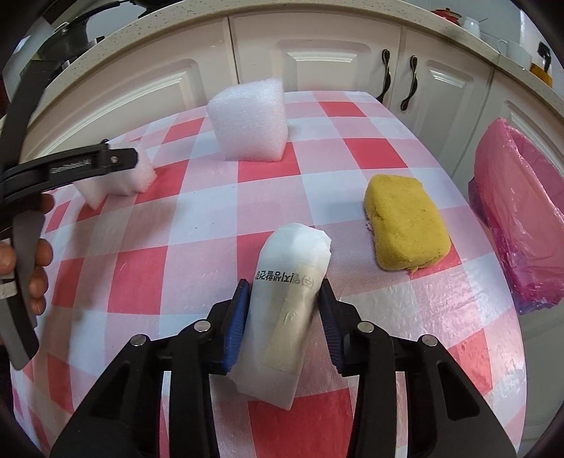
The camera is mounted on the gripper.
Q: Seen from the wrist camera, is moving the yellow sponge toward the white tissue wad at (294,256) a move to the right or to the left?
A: Left.
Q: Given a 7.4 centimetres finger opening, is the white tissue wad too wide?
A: No.
